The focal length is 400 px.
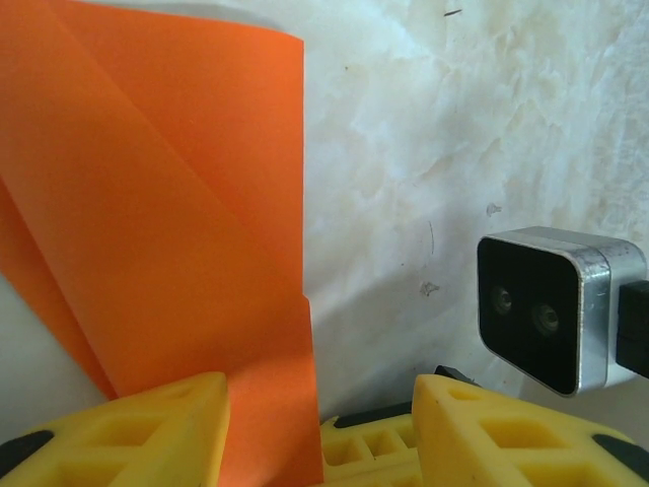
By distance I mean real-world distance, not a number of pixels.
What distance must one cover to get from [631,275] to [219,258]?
0.297 feet

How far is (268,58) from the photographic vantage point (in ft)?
0.297

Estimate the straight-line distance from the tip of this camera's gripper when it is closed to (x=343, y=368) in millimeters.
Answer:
40

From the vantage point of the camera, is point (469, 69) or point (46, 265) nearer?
point (46, 265)

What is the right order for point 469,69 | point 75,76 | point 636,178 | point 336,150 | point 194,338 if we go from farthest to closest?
point 636,178
point 469,69
point 336,150
point 194,338
point 75,76

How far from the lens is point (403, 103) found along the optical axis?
12.7 centimetres

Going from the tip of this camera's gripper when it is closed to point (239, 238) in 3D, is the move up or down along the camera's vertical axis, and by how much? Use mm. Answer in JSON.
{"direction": "up", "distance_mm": 36}

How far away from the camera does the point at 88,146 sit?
0.070 metres

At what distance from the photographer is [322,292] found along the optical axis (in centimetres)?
12.0

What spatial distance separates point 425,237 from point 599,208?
0.215 metres

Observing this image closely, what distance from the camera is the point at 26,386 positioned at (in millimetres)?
74

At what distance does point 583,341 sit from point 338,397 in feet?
0.245

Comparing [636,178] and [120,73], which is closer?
[120,73]

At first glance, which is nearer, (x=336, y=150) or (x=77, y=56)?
(x=77, y=56)

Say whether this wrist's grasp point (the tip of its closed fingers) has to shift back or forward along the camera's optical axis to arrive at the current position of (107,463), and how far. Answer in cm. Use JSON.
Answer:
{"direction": "back", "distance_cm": 3.6}

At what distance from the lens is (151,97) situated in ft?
0.252

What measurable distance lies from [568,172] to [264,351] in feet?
0.722

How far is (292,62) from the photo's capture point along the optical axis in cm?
9.6

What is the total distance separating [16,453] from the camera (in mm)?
58

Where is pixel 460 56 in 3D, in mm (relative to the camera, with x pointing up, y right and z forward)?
(68, 51, 142)

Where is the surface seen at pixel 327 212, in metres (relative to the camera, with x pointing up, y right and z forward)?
(0.010, 0.003, 0.115)

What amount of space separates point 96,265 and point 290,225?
4.6cm

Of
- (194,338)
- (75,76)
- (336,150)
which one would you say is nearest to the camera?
(75,76)

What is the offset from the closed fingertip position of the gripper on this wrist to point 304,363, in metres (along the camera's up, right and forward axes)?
(0.004, -0.004, 0.011)

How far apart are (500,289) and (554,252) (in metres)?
0.025

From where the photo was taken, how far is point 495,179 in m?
0.176

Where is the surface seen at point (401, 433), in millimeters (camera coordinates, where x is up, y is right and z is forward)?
(-54, 24, 115)
